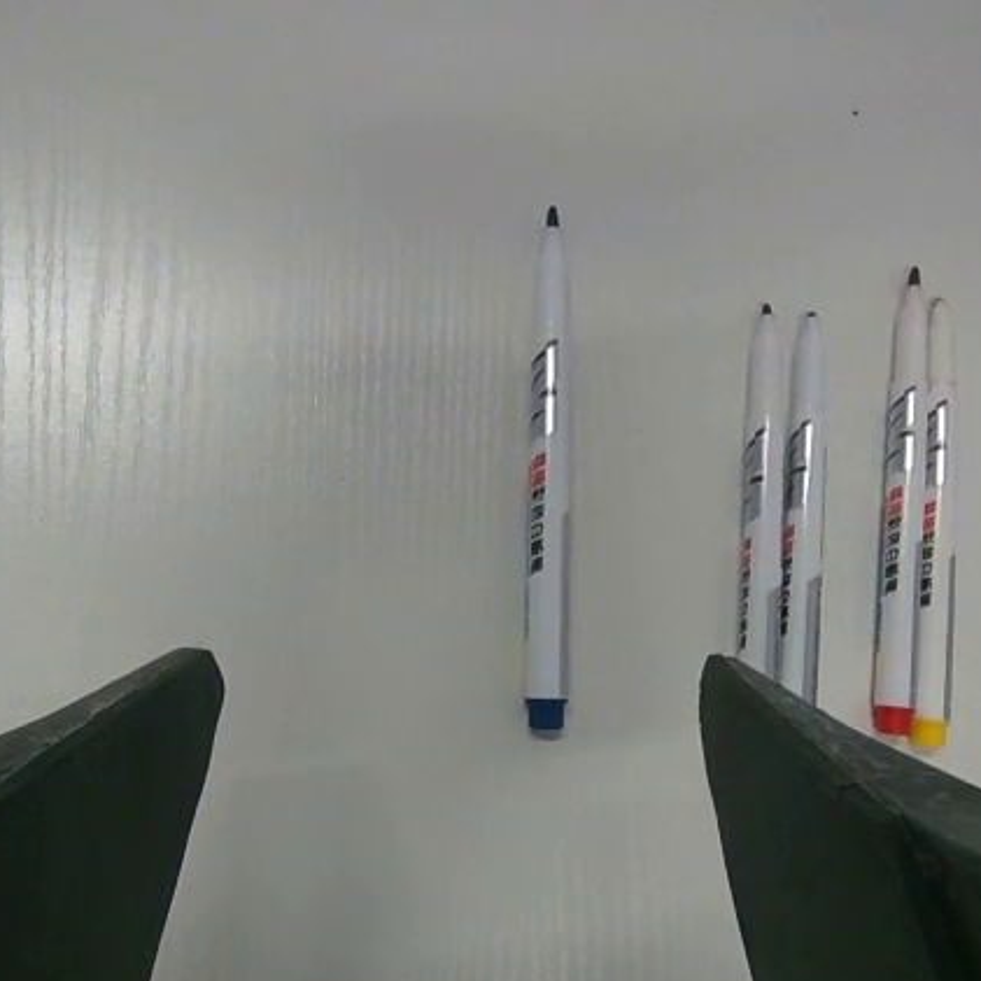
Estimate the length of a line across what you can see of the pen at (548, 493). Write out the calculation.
Physical size ≈ 13.6 cm
Edge pixels: (546, 732), (552, 206)
Apparent size = sqrt((552 - 546)^2 + (732 - 206)^2) = 526 px
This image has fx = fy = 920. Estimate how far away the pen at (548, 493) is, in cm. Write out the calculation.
Distance from the camera = focal length * physical size / apparent size = 920 * 13.6 / 526 = 23.8 cm
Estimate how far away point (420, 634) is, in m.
0.22
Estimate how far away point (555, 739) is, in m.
0.23
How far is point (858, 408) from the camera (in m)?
0.26
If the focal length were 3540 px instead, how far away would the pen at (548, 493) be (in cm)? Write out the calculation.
Distance from the camera = focal length * physical size / apparent size = 3540 * 13.6 / 526 = 91.5 cm
